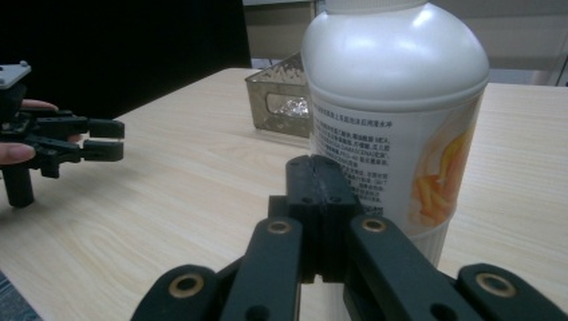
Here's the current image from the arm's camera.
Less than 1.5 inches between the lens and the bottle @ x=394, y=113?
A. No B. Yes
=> A. No
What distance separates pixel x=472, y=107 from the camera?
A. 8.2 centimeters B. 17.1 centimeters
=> A. 8.2 centimeters
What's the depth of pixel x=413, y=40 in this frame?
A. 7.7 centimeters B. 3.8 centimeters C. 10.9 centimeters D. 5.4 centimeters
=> A. 7.7 centimeters
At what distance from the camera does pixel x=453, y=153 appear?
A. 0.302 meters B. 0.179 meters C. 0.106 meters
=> C. 0.106 meters
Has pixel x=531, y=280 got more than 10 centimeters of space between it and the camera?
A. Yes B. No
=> A. Yes
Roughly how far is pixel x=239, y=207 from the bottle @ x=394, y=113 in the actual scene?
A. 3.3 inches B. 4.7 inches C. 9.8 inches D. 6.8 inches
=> C. 9.8 inches
